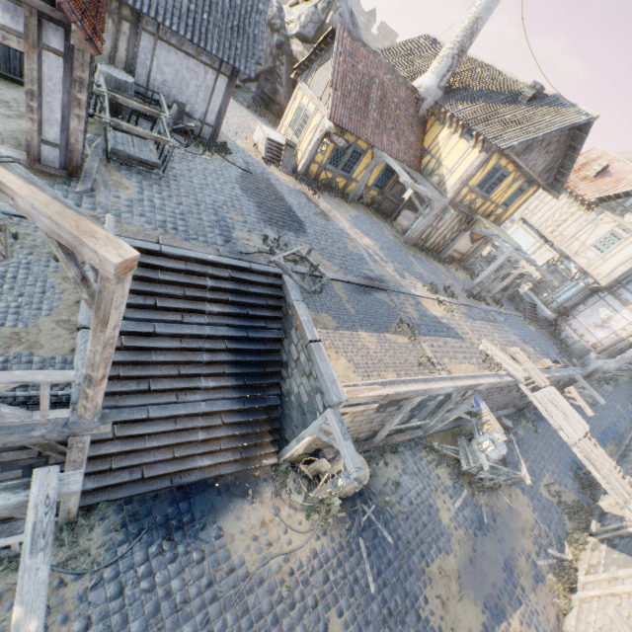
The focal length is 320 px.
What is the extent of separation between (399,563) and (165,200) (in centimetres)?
1193

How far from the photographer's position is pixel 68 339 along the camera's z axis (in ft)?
16.2

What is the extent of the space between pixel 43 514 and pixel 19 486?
1.58ft

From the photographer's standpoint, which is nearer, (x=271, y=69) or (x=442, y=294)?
(x=442, y=294)

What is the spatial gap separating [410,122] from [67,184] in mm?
15930

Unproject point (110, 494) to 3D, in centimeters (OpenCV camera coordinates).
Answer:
(-419, 363, 643)

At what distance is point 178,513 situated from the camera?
695 centimetres

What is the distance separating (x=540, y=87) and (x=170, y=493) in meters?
21.5

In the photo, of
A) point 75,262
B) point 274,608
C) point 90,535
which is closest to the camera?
point 75,262

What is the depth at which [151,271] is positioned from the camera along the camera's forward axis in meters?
7.21

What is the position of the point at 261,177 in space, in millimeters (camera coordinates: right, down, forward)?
(-2291, -5800, 13211)

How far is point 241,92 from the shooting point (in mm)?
19203

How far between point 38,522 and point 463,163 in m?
18.6

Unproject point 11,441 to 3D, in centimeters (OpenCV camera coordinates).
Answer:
(-384, 159, 398)

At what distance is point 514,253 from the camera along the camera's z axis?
52.6ft

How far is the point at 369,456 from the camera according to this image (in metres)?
10.7

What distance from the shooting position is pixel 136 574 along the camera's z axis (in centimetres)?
600

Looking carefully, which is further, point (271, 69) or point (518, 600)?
point (271, 69)

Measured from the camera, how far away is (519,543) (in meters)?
11.7

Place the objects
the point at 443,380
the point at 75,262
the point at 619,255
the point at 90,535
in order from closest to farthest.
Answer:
the point at 75,262 < the point at 90,535 < the point at 443,380 < the point at 619,255

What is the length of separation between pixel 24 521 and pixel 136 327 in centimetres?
377

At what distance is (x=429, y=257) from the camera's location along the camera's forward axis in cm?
1828

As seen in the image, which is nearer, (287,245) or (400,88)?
(287,245)
